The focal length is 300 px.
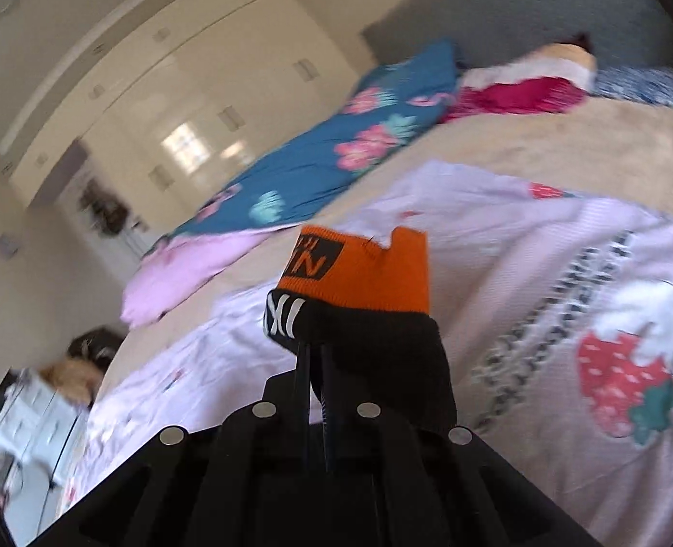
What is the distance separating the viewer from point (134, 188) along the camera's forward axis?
6.976ft

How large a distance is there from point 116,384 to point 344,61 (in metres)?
2.92

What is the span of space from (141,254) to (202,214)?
2303 mm

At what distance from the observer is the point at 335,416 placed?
7.4cm

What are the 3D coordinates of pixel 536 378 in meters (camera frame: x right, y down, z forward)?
(0.164, 0.083, 0.189)

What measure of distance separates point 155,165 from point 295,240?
84.19 inches

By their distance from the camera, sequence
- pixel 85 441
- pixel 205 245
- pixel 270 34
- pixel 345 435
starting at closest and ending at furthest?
pixel 345 435 → pixel 85 441 → pixel 205 245 → pixel 270 34

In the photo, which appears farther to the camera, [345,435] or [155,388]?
[155,388]

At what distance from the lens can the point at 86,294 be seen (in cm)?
220.8

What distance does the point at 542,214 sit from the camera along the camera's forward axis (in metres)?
0.29

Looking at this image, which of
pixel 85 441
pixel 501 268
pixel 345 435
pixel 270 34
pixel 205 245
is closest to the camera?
pixel 345 435

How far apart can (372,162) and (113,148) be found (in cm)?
244.7

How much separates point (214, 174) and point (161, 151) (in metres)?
0.55

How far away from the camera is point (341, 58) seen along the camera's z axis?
2221mm

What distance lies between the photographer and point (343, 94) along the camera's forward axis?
7.801 feet

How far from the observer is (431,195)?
1.678ft

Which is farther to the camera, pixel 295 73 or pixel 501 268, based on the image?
pixel 295 73

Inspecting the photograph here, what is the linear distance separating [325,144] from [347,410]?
909 millimetres

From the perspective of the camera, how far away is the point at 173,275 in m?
1.06

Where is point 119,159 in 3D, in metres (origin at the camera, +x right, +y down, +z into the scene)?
(-1.915, -1.039, 1.975)

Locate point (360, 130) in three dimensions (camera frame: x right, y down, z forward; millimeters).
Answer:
(82, -454, 861)

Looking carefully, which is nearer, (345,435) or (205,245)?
(345,435)

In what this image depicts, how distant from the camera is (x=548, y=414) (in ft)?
0.52
